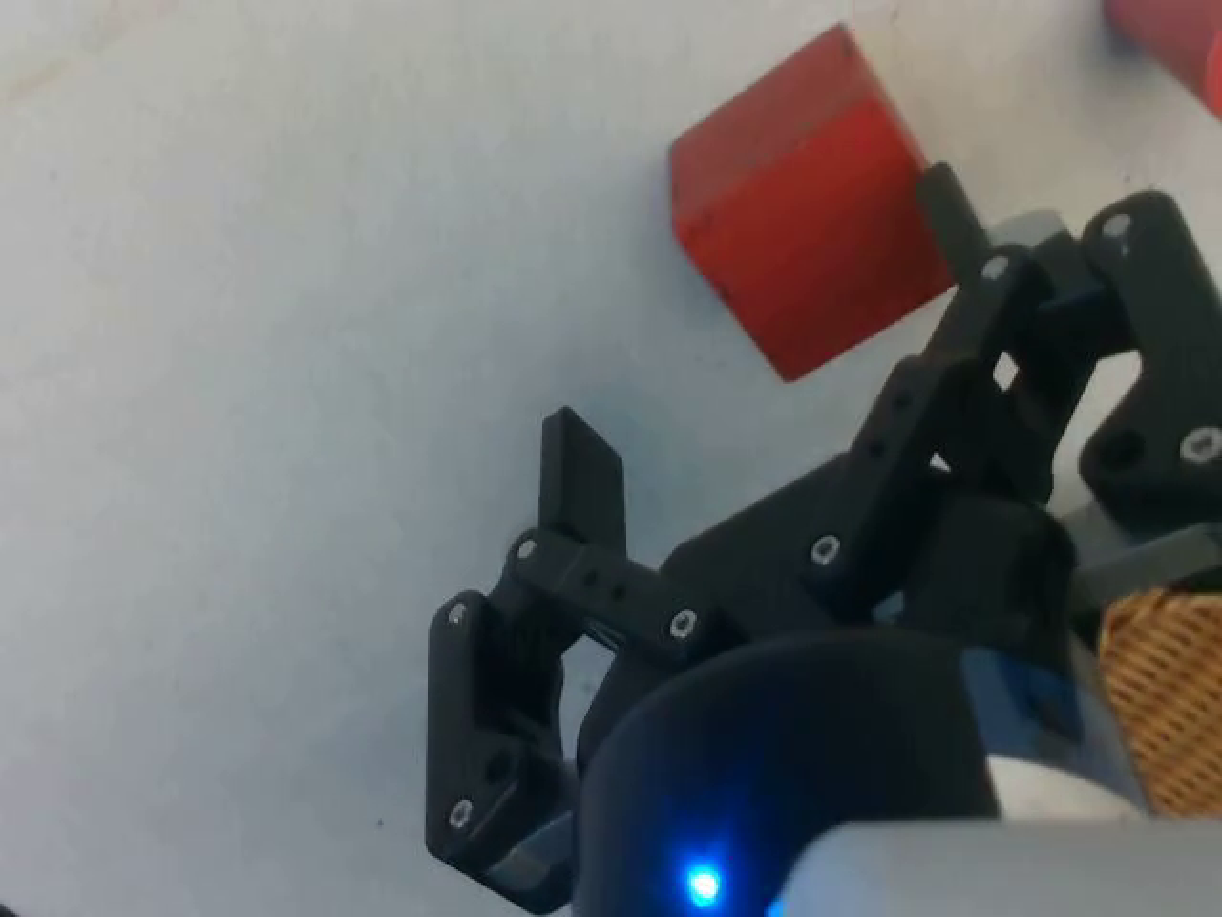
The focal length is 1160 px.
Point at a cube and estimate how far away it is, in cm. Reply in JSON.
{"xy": [810, 201], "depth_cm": 23.3}
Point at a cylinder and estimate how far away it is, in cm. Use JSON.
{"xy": [1169, 35], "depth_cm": 22.9}
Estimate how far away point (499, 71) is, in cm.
27.6
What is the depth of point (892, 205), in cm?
23.1
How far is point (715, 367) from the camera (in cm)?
32.3
